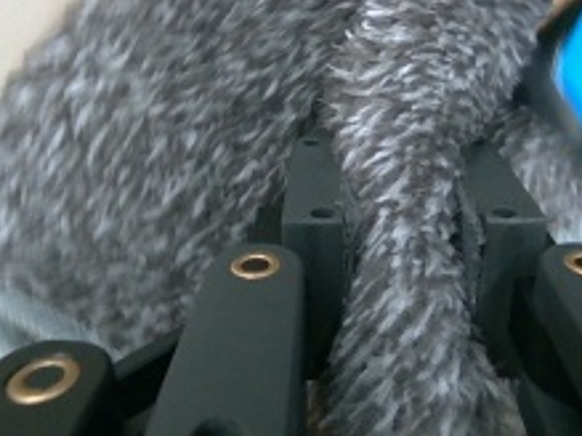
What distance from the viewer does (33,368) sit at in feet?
0.212

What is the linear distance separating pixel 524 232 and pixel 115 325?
69 millimetres

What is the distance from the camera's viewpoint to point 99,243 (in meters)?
0.106

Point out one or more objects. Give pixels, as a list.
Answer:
- fabric (410,272)

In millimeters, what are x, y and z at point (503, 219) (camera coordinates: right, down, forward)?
(29, 0, 77)

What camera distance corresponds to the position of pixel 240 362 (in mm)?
61

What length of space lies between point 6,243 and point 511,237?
0.085m

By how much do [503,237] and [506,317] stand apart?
0.013 meters

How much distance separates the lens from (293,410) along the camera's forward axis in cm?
5.5

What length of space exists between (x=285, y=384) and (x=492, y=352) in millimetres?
40

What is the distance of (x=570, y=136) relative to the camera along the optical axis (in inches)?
3.93

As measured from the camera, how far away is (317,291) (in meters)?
0.083

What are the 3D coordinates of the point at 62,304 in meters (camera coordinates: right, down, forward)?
(-0.039, 0.015, 0.104)

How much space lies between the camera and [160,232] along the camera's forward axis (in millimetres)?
105

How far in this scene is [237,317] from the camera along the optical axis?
0.219ft
